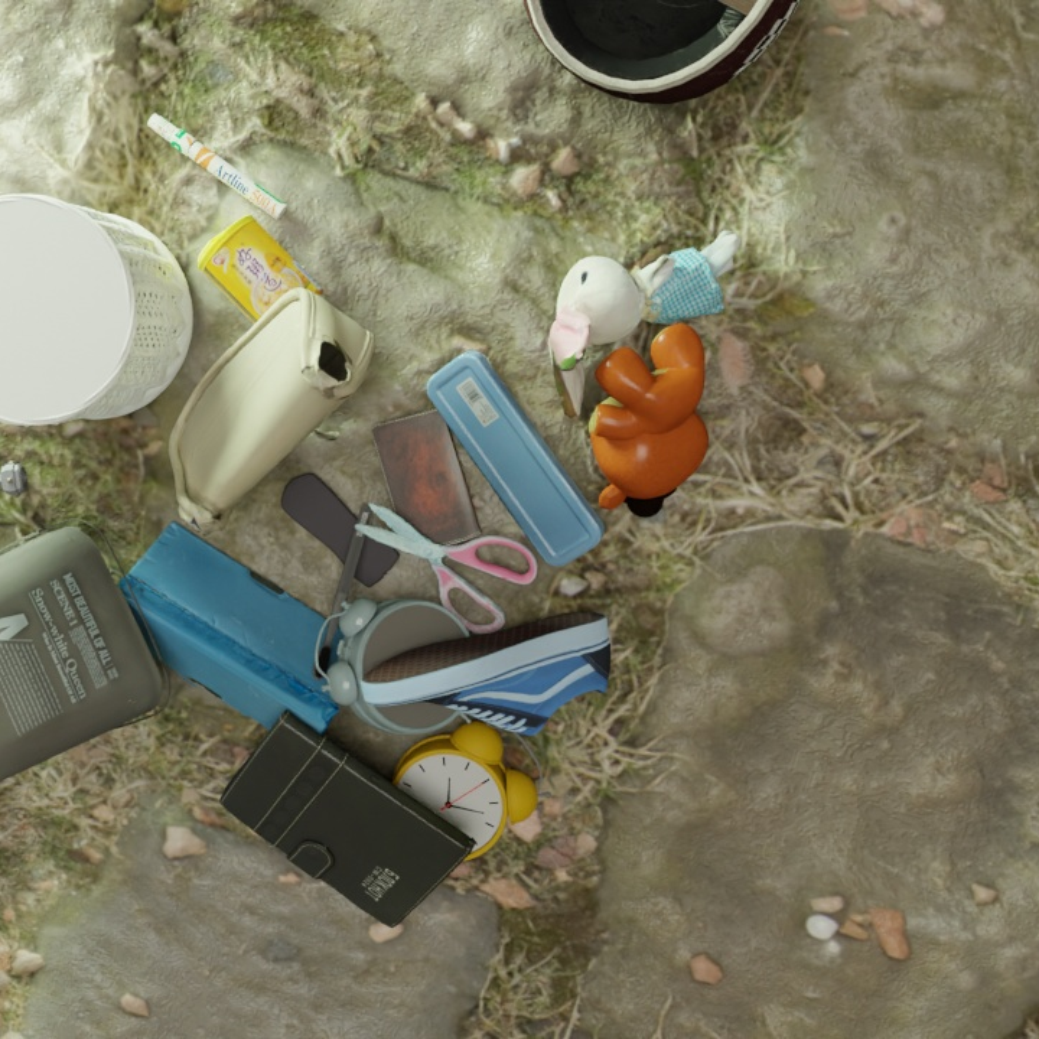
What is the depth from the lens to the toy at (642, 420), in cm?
112.5
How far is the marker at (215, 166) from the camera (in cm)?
119.5
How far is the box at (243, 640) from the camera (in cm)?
123.8
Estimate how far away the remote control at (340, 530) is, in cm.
122.8
